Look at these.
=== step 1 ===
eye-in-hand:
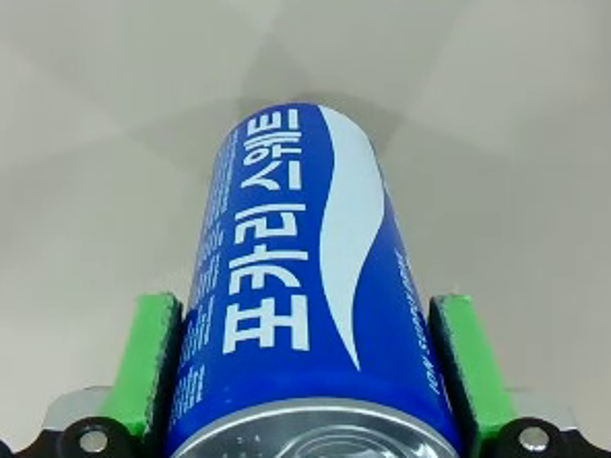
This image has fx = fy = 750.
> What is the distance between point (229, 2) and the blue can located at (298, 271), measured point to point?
approx. 4.8 inches
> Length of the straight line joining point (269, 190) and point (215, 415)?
approx. 2.3 inches
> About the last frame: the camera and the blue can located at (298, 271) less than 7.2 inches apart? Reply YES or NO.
YES
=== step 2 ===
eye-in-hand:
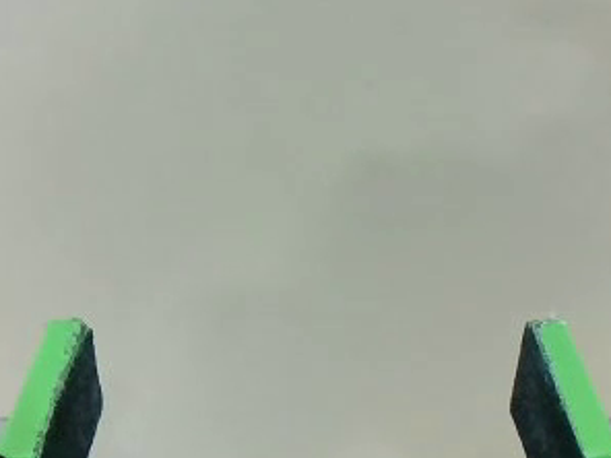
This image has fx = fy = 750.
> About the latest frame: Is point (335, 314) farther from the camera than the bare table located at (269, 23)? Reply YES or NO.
YES
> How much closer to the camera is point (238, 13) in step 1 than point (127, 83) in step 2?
3.1 inches
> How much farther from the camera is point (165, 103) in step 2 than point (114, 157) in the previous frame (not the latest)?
2.5 inches
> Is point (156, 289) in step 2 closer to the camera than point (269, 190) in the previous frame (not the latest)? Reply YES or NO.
NO
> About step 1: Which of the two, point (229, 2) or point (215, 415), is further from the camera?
point (229, 2)
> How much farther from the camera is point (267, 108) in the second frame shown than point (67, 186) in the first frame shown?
2.6 inches
